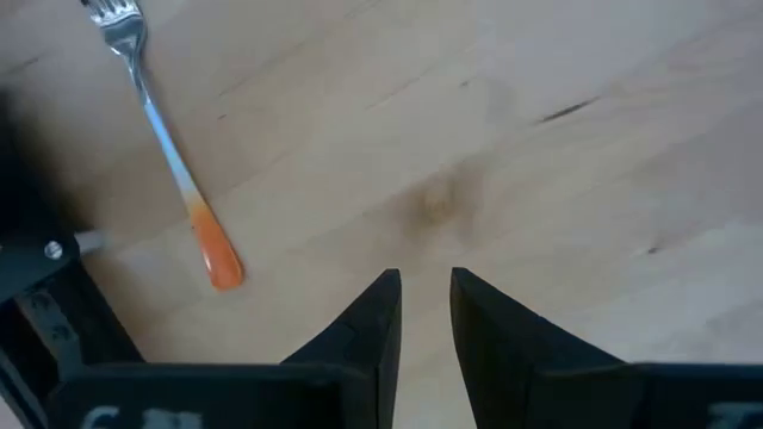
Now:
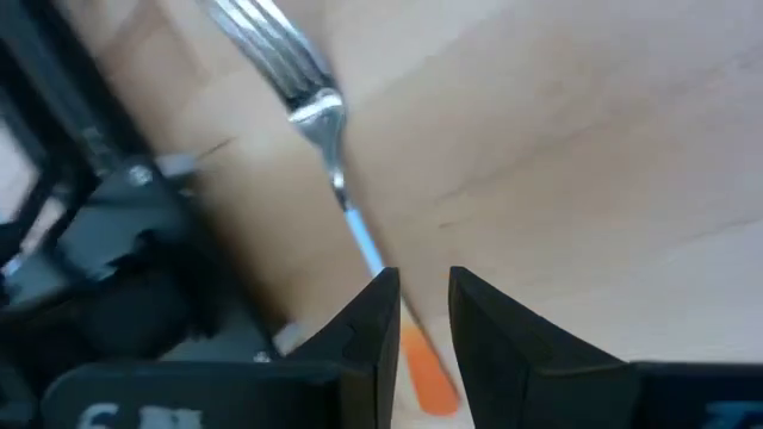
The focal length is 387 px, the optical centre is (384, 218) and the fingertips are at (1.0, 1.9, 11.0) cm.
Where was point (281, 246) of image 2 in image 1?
[85, 153]
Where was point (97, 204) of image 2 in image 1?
out of view
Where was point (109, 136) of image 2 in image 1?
out of view
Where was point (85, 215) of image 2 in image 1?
out of view
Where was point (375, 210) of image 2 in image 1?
[171, 109]
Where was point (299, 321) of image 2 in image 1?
[104, 228]
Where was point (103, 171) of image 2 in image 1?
out of view
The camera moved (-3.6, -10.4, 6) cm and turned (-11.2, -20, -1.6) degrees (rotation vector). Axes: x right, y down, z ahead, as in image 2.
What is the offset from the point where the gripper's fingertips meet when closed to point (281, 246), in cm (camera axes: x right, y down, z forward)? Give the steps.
Match in image 1: (85, 153)
Lens distortion: small
Without the rotation = (85, 153) rotated by (11.2, 20, 1.6) degrees = (254, 84)
Parallax in y = 84 - 246 = -162 px
Pixels from centre = 84 - 218 = -134 px
Depth = (focal length · move down - pixels from centre · move ahead) / parallax = (387 · (-10.4) - (-134) · 6) / (-162) = (-4024.8 - (-804)) / (-162) = -3220.8 / (-162) = 19.9 cm
Right of the camera = (x - centre x) · depth / focal length = (281 - 384) · 19.9 / 387 = -5.3 cm
Down from the camera = (y - centre y) · depth / focal length = (246 - 218) · 19.9 / 387 = 1.4 cm
From the fingertips = (right, down, depth) - fingertips = (-5.3, 1.4, 19.9) - (1.0, 1.9, 11.0) = (-6.3, -0.5, 8.9) cm
Is that point where the fingertips would close? no
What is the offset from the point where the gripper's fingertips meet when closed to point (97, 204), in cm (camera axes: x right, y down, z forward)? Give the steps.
Match in image 1: out of view, so can't triangulate
Estimated depth ≈ 19.4 cm
Right of the camera ≈ -14.6 cm
Down from the camera ≈ -0.7 cm
From the fingertips = (right, down, depth) - fingertips = (-14.6, -0.7, 19.4) - (1.0, 1.9, 11.0) = (-15.6, -2.6, 8.4) cm
Is that point where the fingertips would close? no
